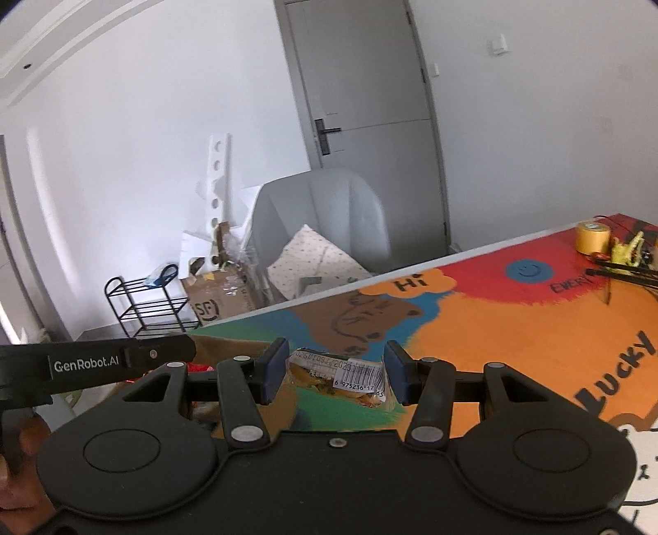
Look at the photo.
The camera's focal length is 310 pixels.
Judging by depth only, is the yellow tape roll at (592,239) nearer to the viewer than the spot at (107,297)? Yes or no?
Yes.
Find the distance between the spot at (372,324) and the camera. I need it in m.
0.439
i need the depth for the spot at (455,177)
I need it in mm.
1758
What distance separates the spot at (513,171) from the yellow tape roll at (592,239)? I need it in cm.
89.0
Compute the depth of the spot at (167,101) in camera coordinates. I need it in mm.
1478
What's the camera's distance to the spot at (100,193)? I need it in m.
1.602
